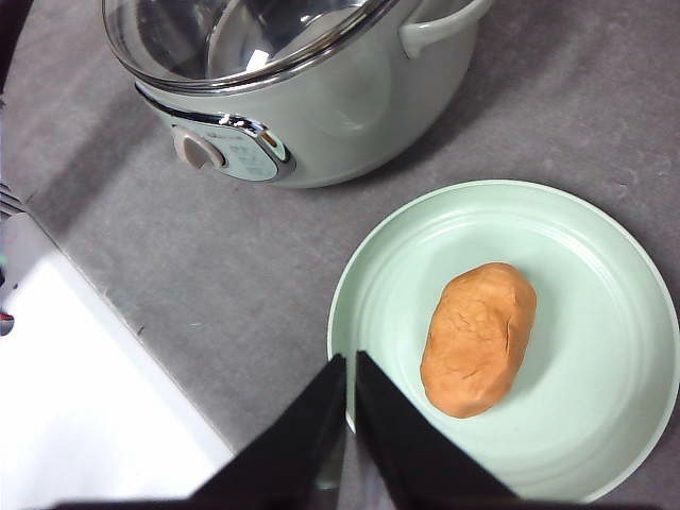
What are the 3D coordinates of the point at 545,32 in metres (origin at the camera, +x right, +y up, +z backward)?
(0.151, 0.170, -0.372)

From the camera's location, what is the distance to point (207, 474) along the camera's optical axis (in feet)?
1.110

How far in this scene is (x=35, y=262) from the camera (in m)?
0.460

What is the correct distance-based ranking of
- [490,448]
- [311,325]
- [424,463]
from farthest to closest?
1. [311,325]
2. [490,448]
3. [424,463]

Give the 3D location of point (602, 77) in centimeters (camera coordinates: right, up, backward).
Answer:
(18.1, 12.6, -34.5)

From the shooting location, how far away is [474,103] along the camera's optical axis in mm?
371

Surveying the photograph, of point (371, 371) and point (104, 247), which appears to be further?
point (104, 247)

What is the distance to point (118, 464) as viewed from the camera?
0.362m

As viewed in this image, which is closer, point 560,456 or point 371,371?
point 371,371

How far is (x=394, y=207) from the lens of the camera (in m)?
0.363

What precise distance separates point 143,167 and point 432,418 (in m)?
0.346

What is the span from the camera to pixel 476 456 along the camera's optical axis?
0.941 ft

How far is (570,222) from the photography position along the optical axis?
30.4cm

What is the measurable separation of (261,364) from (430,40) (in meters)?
0.243

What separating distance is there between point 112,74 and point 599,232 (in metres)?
0.499

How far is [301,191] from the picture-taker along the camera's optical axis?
0.393m

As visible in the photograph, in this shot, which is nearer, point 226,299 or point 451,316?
point 451,316

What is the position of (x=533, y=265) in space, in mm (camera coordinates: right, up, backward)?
(120, -7, -313)

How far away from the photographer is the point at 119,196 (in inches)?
17.96

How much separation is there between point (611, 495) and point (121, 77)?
55.9 centimetres

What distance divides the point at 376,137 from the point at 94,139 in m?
0.331

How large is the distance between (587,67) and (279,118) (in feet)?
0.758

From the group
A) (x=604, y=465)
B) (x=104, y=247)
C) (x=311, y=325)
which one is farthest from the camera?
(x=104, y=247)
